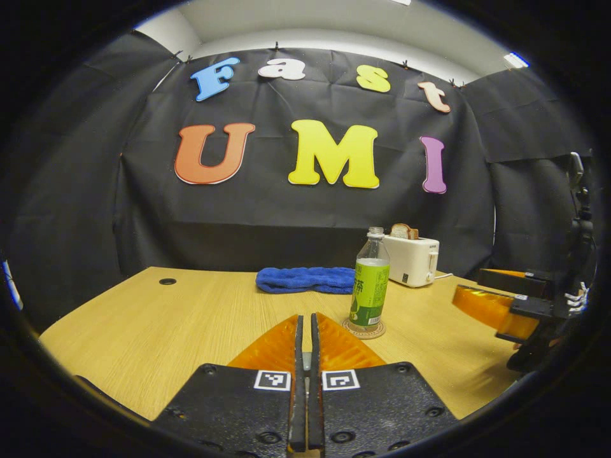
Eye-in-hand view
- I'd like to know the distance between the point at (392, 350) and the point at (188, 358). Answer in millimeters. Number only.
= 304
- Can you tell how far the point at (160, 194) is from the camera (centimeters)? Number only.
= 58.7
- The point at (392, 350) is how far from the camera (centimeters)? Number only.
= 24.1
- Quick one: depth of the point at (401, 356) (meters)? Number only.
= 0.222
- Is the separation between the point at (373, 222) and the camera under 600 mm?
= no
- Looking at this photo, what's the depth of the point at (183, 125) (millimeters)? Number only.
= 615
